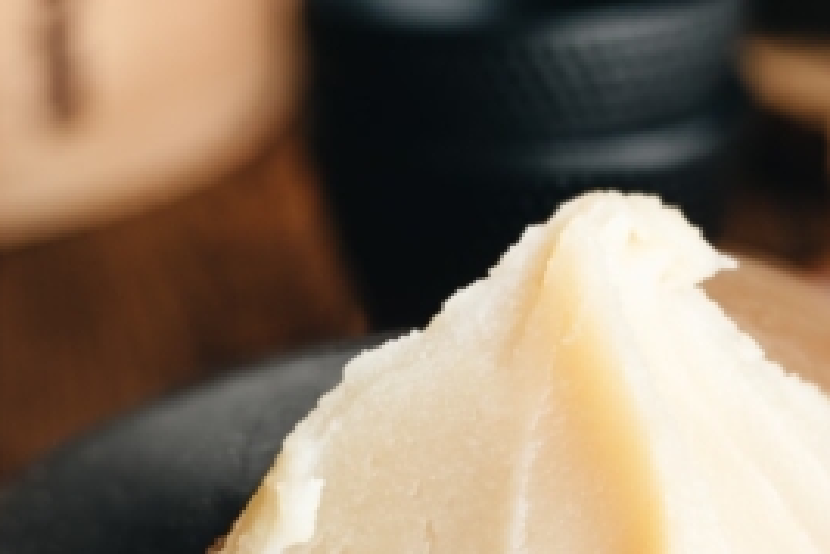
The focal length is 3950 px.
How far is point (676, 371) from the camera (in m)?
0.54
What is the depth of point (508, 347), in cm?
53.8
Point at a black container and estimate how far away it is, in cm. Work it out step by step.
Pixel: (514, 88)
Edge pixels: (318, 154), (744, 7)
Size in pixels = sqrt((744 - 318)^2 + (154 - 7)^2) = 451 px
Physical size ≈ 8.0 cm
Depth = focal length * physical size / size in pixels = 3950 * 8.0 / 451 = 70.1 cm
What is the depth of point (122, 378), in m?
0.74
